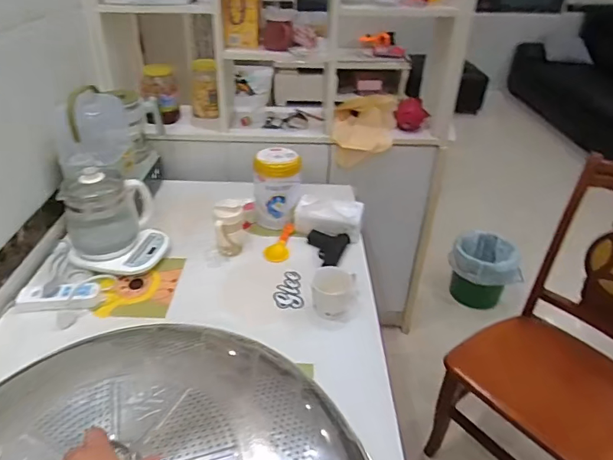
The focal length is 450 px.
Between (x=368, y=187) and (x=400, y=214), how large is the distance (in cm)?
17.1

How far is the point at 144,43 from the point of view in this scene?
2.49m

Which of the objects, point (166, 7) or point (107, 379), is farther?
point (166, 7)

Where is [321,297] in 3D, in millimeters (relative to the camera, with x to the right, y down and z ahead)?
(31, 143, 961)

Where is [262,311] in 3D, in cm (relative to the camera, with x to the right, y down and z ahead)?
(-9.6, 17.6, 97.7)

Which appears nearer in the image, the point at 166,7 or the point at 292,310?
the point at 292,310

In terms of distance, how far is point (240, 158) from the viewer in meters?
1.52

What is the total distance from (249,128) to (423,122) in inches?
23.37

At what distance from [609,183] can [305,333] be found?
0.96m

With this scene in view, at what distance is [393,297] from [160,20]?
1991mm

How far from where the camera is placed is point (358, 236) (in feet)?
3.89

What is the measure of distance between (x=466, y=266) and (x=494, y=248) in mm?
232

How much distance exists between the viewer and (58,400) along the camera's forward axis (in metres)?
0.59

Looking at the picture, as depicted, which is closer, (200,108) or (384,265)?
(200,108)

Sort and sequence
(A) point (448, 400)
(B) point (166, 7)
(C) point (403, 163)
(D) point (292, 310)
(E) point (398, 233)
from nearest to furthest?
(D) point (292, 310) → (B) point (166, 7) → (A) point (448, 400) → (C) point (403, 163) → (E) point (398, 233)

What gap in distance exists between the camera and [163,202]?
1.32m

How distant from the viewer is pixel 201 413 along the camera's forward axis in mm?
570

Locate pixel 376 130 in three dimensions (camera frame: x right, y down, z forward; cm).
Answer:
(24.1, -34.7, 154.5)

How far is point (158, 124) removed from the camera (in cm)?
134.5

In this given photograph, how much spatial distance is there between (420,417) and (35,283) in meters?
1.35

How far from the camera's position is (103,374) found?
64.1cm

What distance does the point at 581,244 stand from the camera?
1.38 meters

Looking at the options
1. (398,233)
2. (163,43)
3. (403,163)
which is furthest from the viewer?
(163,43)
